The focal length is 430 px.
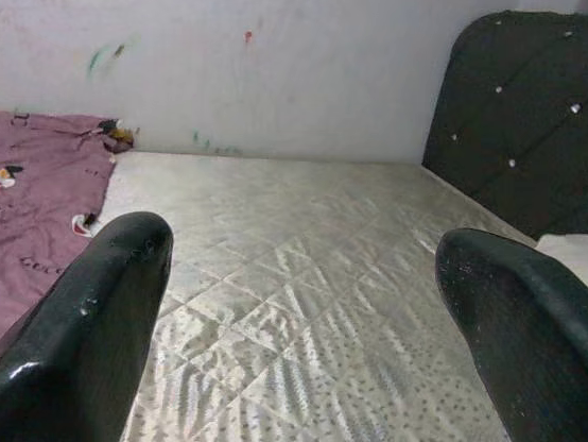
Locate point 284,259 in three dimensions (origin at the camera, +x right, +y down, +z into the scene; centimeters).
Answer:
(-2.0, 8.0, 89.6)

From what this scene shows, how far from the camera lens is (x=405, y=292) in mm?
858

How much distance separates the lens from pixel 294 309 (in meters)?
0.757

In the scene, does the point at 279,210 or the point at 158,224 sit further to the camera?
the point at 279,210

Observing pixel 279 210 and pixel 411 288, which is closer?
pixel 411 288

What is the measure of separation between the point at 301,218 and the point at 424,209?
390 millimetres

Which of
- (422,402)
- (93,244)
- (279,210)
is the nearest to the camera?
(93,244)

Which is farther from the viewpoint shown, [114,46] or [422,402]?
[114,46]

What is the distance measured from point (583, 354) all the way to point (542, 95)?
1270 millimetres

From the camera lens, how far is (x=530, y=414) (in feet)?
0.237

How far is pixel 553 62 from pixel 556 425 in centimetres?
127.5

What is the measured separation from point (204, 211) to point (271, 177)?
0.323 m

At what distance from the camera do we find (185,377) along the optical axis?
0.591 meters

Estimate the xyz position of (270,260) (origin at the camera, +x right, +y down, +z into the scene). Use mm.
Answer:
(-50, 81, 883)

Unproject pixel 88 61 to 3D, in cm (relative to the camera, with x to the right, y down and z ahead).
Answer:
(-59.6, -46.4, 122.1)

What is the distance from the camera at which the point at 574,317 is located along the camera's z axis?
0.066 m

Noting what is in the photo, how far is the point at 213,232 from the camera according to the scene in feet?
3.140

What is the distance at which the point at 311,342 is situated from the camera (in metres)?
0.690

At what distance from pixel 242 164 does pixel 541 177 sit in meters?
0.842

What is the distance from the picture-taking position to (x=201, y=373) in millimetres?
602

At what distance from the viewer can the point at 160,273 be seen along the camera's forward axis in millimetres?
94

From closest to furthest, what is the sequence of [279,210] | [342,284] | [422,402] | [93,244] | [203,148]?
[93,244] < [422,402] < [342,284] < [279,210] < [203,148]

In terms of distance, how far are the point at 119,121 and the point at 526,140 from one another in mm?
1176
